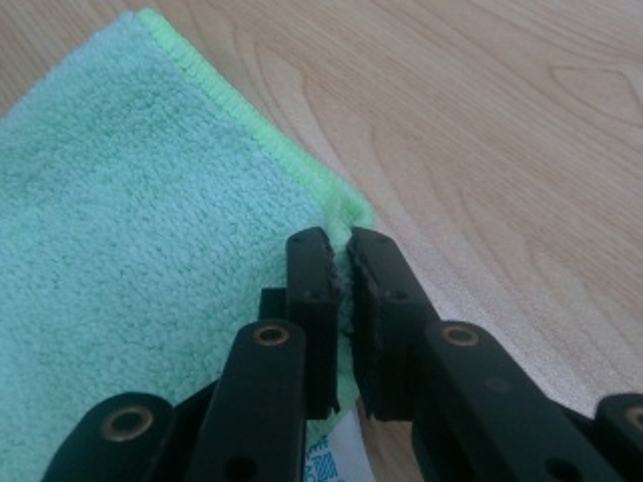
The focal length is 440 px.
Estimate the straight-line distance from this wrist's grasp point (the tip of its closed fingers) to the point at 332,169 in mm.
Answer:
29

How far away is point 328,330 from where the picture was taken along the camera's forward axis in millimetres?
74

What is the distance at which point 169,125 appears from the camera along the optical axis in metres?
0.114

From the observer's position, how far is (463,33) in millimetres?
141

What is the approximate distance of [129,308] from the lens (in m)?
0.092

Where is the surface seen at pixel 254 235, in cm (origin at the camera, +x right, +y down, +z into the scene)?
(-1.5, -0.1, 9.6)

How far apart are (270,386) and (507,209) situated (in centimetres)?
8.6

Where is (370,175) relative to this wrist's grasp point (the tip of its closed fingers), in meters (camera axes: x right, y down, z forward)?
(0.011, -0.025, 0.012)

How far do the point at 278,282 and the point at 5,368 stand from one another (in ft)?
0.203

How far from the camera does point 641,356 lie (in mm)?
103

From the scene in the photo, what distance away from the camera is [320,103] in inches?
5.33

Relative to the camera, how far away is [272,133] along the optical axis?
112 mm

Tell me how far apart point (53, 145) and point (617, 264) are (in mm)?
147

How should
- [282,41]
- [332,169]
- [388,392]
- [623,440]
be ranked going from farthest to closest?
[282,41]
[332,169]
[388,392]
[623,440]

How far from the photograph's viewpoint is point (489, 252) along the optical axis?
11.4cm

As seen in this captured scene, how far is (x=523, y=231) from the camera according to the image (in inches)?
4.55

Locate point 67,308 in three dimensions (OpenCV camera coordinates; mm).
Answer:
(-56, 15, 93)

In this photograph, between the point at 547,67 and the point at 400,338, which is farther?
the point at 547,67

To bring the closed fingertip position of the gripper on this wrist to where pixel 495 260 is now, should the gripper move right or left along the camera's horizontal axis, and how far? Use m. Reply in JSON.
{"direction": "right", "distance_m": 0.041}

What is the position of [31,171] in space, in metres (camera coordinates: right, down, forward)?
(-0.076, -0.018, 0.110)

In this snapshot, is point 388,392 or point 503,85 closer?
point 388,392

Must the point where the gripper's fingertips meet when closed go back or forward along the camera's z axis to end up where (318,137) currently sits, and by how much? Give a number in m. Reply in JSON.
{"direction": "forward", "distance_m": 0.018}

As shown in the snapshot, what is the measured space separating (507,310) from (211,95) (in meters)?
0.095

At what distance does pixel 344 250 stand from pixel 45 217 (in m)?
0.075

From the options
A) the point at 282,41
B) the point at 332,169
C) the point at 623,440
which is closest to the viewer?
the point at 623,440

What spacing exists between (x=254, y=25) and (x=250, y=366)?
0.422ft

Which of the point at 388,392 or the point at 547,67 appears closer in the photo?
the point at 388,392
